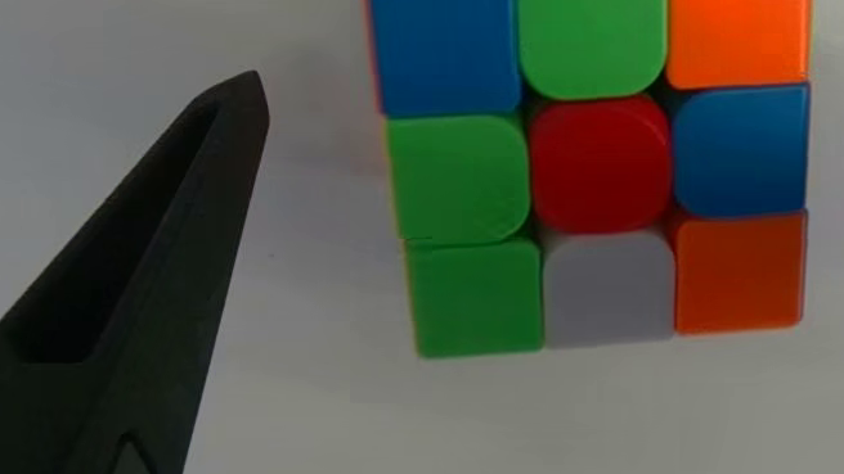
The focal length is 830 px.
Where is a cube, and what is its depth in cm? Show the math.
Position in the image: (609, 271)
Edges: (544, 290), (675, 285)
Size in the image = √((675 − 544)² + (290 − 285)²) = 131 px
True size ≈ 1.8 cm
Distance from the camera = focal length × true size ÷ size in the image = 830 × 1.8 ÷ 131 = 11.4 cm
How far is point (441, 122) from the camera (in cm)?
10.6
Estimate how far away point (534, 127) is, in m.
0.107
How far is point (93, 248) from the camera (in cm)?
8.5
